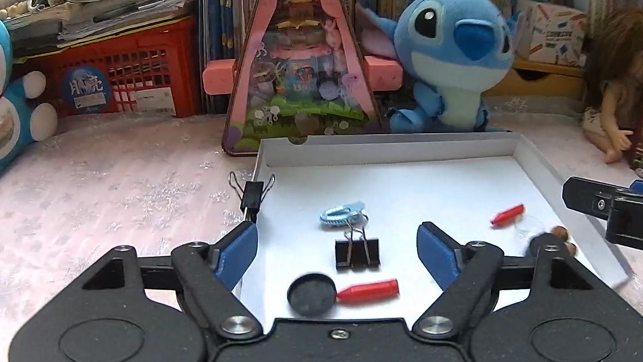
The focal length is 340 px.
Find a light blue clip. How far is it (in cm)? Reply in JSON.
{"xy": [342, 213], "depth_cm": 28.2}
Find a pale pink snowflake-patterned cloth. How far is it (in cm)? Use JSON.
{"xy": [116, 186], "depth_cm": 30.6}
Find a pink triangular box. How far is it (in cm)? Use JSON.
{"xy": [301, 42], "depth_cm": 33.9}
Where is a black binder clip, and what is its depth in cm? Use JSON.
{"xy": [358, 252], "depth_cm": 24.6}
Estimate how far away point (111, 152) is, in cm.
35.5
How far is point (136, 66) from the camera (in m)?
0.400
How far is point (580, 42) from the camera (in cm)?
45.0
